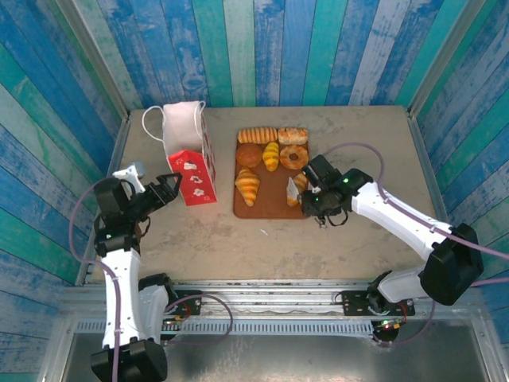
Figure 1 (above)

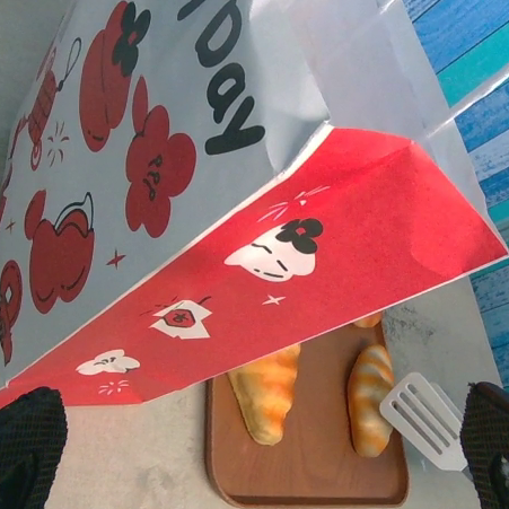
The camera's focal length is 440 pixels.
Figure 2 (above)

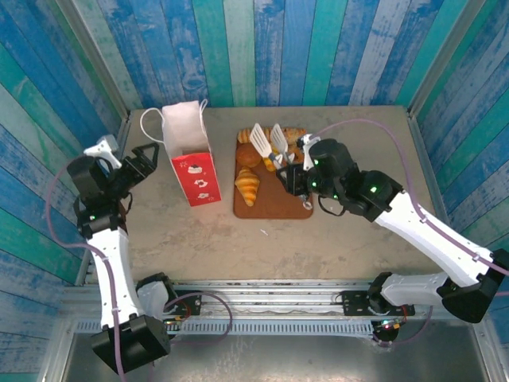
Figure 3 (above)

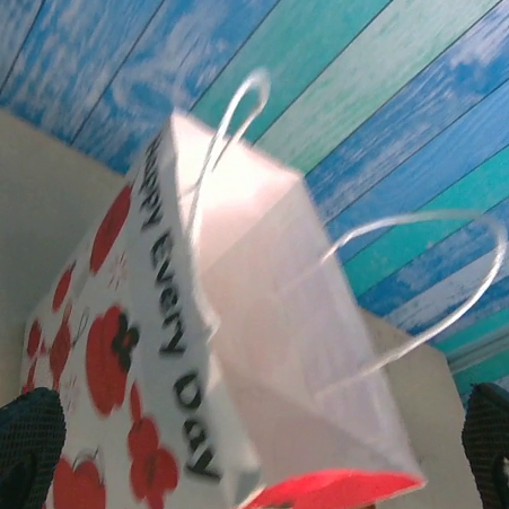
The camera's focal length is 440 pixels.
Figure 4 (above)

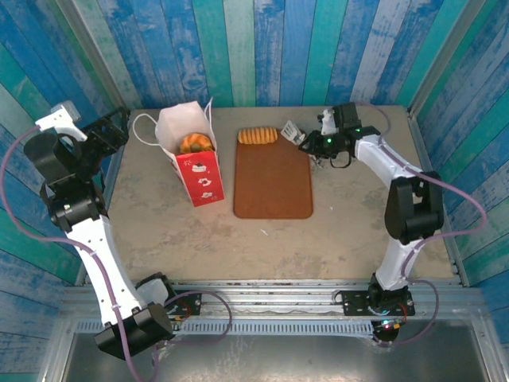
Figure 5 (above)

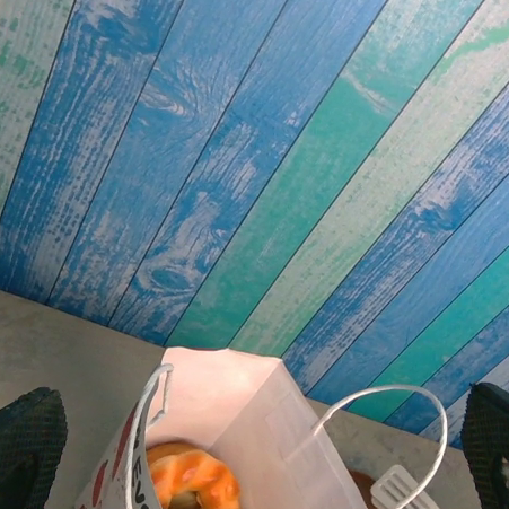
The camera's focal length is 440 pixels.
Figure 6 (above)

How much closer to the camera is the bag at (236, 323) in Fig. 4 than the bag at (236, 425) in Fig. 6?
3.2 inches
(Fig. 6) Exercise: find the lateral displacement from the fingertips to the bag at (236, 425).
1.0 inches to the left
